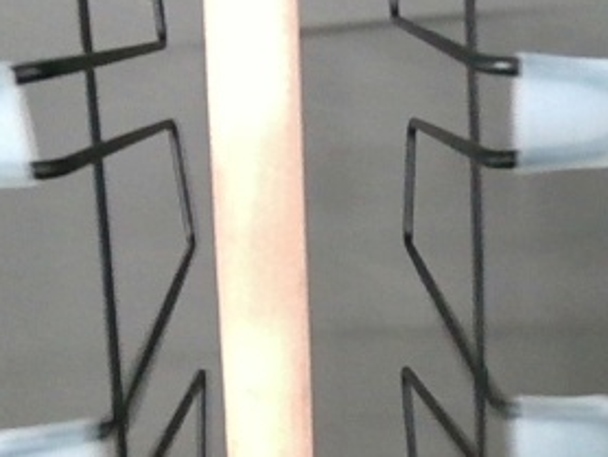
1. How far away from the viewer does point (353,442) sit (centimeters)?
Roughly 44.1 cm from the viewpoint.
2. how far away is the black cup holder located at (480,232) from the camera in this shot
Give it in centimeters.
Depth: 40.8 cm.
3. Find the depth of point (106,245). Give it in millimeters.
Its depth is about 432 mm.
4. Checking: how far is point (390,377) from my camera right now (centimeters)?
That's 43.1 cm.
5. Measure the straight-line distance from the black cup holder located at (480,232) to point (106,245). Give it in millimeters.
Just about 187 mm.
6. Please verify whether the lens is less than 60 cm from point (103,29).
yes
